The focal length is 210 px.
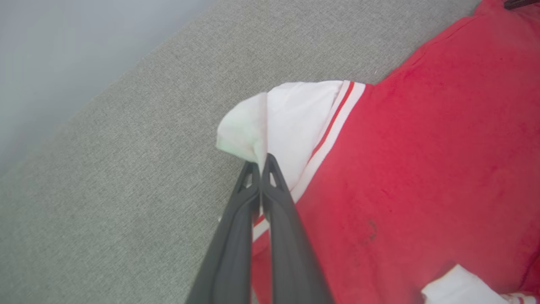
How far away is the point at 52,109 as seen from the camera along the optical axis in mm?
310

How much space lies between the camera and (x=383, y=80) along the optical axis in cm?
20.0

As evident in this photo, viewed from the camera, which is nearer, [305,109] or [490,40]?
[305,109]

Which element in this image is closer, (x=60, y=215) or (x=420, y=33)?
(x=60, y=215)

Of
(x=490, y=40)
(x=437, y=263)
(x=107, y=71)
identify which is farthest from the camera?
(x=107, y=71)

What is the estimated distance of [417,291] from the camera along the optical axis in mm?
156

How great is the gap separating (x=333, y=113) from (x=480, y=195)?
5.87 inches

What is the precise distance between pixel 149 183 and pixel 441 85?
0.957 ft

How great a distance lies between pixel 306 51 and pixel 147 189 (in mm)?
199

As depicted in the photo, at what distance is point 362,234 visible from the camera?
0.536ft

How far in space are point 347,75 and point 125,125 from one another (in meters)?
0.221

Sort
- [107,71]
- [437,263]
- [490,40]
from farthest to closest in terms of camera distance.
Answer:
[107,71]
[490,40]
[437,263]

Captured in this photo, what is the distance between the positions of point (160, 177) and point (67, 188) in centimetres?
9.1

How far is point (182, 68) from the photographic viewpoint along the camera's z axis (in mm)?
214

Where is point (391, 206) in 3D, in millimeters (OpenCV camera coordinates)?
(101, 51, 169)

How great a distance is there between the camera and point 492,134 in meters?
0.187

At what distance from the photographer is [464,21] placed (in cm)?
22.1

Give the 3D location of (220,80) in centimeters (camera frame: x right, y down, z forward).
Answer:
(-5.0, -6.4, 20.5)

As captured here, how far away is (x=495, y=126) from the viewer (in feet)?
0.618

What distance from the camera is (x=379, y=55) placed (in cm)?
20.7

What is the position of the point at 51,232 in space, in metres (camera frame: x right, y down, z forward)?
(-0.192, 0.077, 0.169)

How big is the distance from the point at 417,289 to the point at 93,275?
26.1cm
